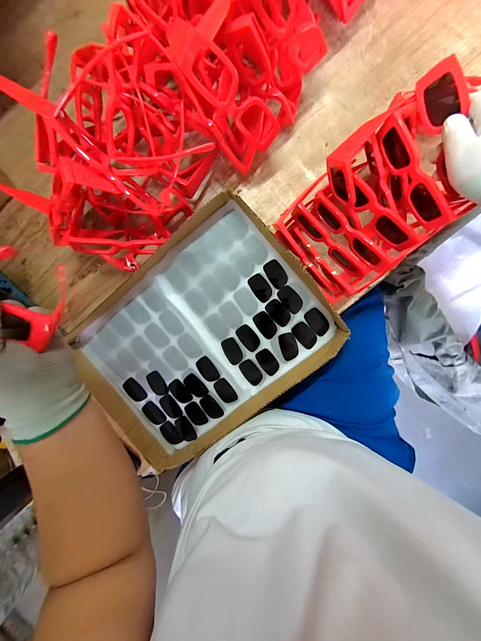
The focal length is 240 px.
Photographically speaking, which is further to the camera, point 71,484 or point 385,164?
point 385,164

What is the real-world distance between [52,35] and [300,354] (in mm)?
514

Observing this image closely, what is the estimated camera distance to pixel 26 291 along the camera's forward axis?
46.3 cm

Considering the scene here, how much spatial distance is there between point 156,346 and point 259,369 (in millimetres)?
195

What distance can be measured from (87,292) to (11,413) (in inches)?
11.71

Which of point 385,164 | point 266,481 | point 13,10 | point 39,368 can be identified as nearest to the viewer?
point 39,368

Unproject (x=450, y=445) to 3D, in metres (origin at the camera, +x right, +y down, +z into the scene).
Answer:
(1.024, 0.610, 1.174)

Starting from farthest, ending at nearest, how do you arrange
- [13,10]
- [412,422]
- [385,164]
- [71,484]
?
[412,422] > [13,10] > [385,164] > [71,484]

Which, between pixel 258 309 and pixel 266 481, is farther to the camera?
pixel 258 309

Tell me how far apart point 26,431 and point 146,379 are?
239mm

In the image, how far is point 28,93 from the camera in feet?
0.93

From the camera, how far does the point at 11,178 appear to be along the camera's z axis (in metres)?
0.46

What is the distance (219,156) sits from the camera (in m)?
0.41

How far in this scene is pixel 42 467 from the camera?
8.80 inches

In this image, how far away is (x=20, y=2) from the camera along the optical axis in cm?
41.8

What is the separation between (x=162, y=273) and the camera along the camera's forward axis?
0.43 metres

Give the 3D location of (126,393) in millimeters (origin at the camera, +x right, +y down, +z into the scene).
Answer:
(-218, 140, 463)

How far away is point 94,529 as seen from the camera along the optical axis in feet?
0.85

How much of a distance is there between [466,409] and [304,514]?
0.49m

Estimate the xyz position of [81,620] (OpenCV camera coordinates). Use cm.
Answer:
(-13.6, 25.7, 20.7)

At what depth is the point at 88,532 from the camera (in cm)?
25.5

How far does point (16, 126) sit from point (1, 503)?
70.3 cm

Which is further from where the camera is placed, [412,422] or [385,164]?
[412,422]
